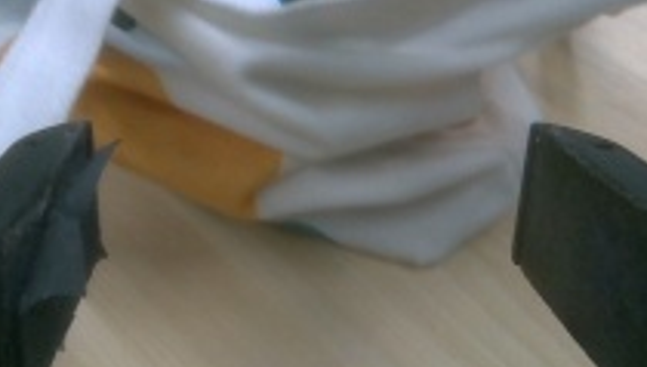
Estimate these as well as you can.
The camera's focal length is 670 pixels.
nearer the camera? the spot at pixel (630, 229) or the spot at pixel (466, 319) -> It's the spot at pixel (630, 229).
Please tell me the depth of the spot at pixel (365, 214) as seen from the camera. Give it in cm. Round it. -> The spot at pixel (365, 214) sits about 21 cm away.
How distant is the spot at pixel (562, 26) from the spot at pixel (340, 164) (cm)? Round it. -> Looks like 7 cm.
